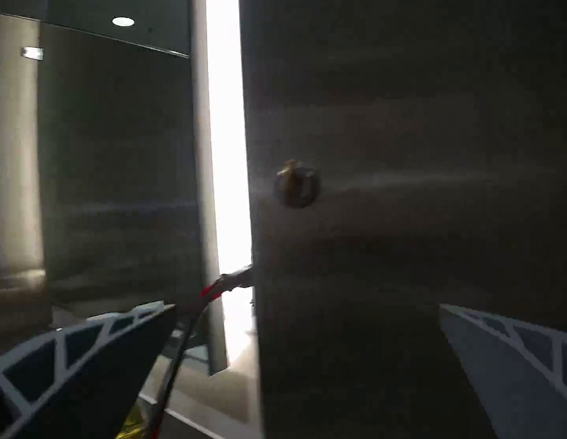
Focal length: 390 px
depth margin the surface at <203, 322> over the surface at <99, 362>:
38.2 centimeters
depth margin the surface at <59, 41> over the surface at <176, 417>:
18.5 centimeters
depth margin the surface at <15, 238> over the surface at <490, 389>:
91.2 centimeters
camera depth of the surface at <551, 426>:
6.3 centimeters
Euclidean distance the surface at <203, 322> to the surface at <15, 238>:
82.9 centimeters
